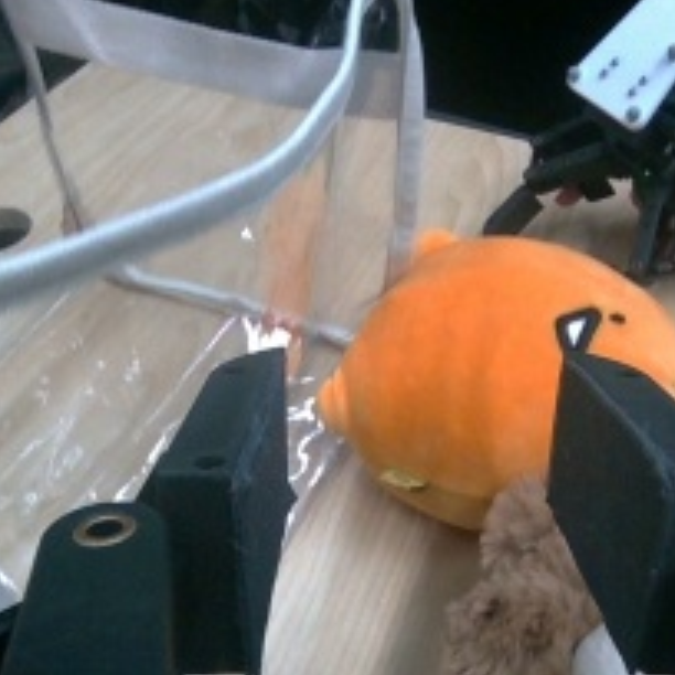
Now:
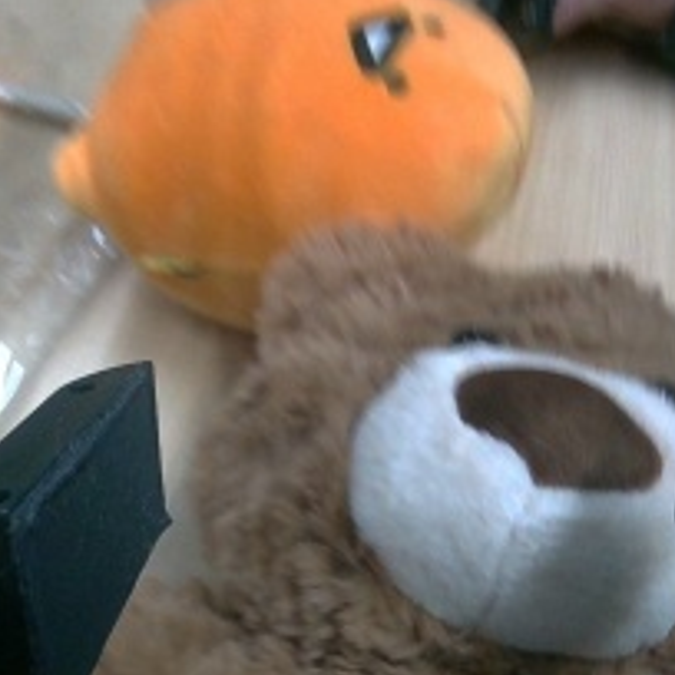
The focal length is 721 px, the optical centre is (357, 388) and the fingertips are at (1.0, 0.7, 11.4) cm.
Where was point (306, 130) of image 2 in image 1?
[521, 400]
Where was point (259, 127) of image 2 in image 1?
[486, 394]
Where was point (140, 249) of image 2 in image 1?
[382, 467]
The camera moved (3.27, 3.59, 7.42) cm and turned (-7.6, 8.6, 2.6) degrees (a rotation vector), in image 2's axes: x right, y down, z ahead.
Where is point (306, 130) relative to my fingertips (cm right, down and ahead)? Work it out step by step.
In image 1: (521, 400)
Lens distortion: small
Without the rotation = (521, 400) rotated by (7.6, -8.6, -2.6) degrees = (409, 300)
Disparity in y = 300 − 130 = 170 px
Pixels from centre = 300 − 388 = -88 px
Depth = (focal length × move down − pixels from centre × move ahead) / disparity = (721 × 3.59 − (-88) × 7.42) / 170 = (2588.39 − (-652.96)) / 170 = 3241.35 / 170 = 19.1 cm
Right of the camera = (x − centre x) × depth / focal length = (306 − 357) × 19.1 / 721 = -1.4 cm
Down from the camera = (y − centre y) × depth / focal length = (130 − 388) × 19.1 / 721 = -6.8 cm
Offset = (right, down, depth) − fingertips = (-1.4, -6.8, 19.1) − (1.0, 0.7, 11.4) = (-2.4, -7.5, 7.7) cm
Would the fingertips close on that exact spot? no
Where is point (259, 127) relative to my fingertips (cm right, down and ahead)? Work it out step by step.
In image 1: (486, 394)
Lens distortion: small
Without the rotation = (486, 394) rotated by (7.6, -8.6, -2.6) degrees = (375, 295)
Disparity in y = 295 − 127 = 168 px
Pixels from centre = 295 − 388 = -93 px
Depth = (focal length × move down − pixels from centre × move ahead) / disparity = (721 × 3.59 − (-93) × 7.42) / 168 = (2588.39 − (-690.06)) / 168 = 3278.45 / 168 = 19.5 cm
Right of the camera = (x − centre x) × depth / focal length = (259 − 357) × 19.5 / 721 = -2.7 cm
Down from the camera = (y − centre y) × depth / focal length = (127 − 388) × 19.5 / 721 = -7.1 cm
Offset = (right, down, depth) − fingertips = (-2.7, -7.1, 19.5) − (1.0, 0.7, 11.4) = (-3.7, -7.8, 8.1) cm
Would the fingertips close on that exact spot? no
